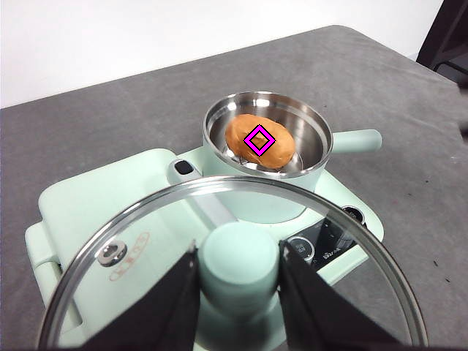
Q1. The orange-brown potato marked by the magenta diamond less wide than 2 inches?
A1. No.

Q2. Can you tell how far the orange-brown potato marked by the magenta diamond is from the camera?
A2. 15.5 inches.

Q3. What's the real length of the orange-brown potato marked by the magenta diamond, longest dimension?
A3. 3.6 inches.

